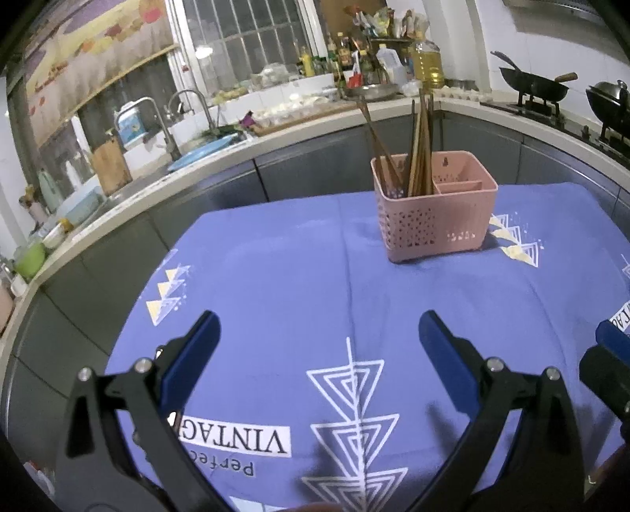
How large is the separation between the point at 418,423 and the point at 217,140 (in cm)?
103.2

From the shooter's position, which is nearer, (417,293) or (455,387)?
(455,387)

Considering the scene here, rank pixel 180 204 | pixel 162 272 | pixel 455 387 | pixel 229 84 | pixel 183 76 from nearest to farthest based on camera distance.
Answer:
pixel 455 387
pixel 162 272
pixel 180 204
pixel 183 76
pixel 229 84

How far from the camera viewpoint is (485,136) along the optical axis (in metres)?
0.639

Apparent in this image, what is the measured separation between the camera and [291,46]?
105.4 centimetres

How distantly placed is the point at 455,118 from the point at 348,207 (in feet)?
2.255

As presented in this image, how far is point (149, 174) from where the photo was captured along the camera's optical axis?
0.841m

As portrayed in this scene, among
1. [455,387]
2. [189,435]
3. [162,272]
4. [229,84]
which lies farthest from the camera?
[229,84]

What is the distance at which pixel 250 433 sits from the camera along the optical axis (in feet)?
0.644

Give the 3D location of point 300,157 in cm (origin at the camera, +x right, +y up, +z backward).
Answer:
(-5.7, 28.3, -70.9)

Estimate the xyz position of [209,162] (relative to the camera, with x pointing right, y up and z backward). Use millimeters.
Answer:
(-315, 253, -620)

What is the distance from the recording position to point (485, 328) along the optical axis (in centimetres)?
22.5

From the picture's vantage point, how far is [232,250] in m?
0.435

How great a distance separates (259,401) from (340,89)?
1.102m

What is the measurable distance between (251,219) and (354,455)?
0.467 metres

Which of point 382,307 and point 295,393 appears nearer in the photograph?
point 295,393

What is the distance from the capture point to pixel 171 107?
0.881m

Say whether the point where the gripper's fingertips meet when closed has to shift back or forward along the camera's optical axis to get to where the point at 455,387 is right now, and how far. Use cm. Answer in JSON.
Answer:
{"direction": "back", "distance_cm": 6.2}

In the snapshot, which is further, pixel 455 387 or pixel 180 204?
pixel 180 204

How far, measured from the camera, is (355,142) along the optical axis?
74.2 cm

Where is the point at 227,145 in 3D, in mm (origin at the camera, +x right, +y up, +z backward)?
(-300, 342, -711)

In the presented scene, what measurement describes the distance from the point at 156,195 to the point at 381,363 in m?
0.720

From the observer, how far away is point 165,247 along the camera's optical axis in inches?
27.18

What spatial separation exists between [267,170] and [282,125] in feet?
0.539

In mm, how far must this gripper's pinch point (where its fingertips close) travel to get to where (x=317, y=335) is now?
158

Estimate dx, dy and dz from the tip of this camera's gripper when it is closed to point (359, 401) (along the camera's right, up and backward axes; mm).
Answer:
(41, -117, -76)

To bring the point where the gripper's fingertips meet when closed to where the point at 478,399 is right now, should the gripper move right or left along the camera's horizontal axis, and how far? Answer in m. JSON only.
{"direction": "right", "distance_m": 0.050}
